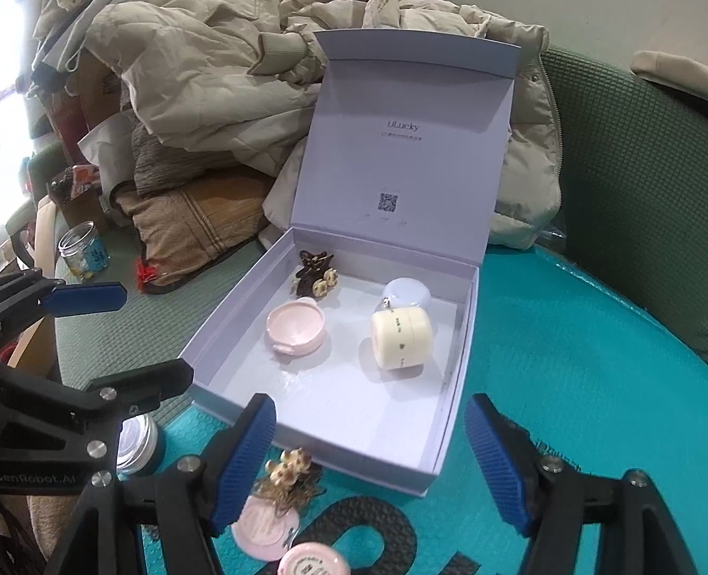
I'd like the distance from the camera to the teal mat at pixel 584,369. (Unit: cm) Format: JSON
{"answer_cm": 28.4}
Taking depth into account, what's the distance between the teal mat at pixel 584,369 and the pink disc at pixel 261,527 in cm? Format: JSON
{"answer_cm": 34.9}
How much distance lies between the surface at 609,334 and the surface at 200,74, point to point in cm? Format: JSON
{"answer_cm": 60.9}
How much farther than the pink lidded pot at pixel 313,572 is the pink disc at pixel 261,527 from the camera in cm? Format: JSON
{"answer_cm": 3.0}
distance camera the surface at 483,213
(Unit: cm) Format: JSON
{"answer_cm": 30.9}
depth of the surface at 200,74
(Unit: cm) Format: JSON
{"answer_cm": 31.1}
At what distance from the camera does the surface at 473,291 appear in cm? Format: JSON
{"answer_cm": 30.0}
